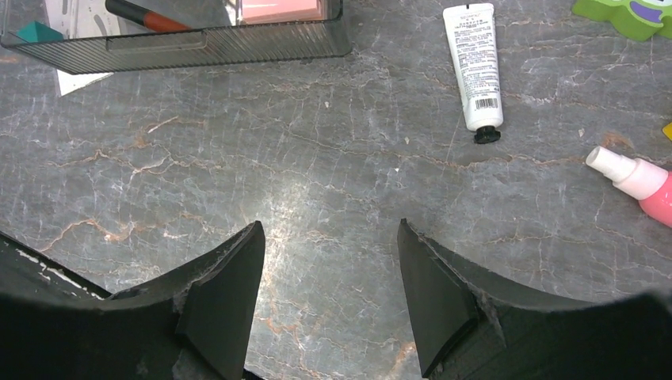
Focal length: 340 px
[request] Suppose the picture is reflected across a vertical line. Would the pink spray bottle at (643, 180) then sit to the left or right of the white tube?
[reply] left
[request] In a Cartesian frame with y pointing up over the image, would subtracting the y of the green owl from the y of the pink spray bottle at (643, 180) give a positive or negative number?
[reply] negative
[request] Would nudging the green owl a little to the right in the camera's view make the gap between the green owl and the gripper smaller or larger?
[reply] larger
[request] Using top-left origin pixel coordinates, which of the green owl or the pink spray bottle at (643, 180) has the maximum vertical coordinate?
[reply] the pink spray bottle
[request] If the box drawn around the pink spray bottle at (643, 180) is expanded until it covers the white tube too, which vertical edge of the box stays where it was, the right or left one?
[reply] right
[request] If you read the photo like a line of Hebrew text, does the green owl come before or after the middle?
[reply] before
